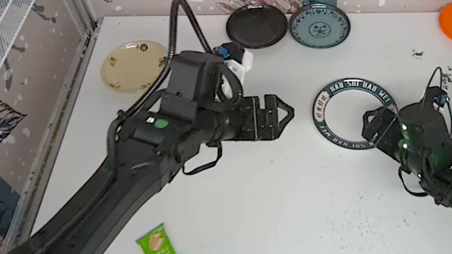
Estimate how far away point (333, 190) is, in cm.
93.8
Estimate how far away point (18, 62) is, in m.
0.988
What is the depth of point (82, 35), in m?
1.266
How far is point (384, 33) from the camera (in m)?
1.189
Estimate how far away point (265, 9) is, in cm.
121.1
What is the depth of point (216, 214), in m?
0.909
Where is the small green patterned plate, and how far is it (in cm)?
(315, 24), 121.1 cm
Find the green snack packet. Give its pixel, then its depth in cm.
(156, 243), 86.1 cm
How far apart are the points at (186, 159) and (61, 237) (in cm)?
17.3
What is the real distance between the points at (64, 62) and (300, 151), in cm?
61.6
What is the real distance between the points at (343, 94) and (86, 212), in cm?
66.9
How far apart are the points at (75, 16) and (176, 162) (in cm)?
78.4
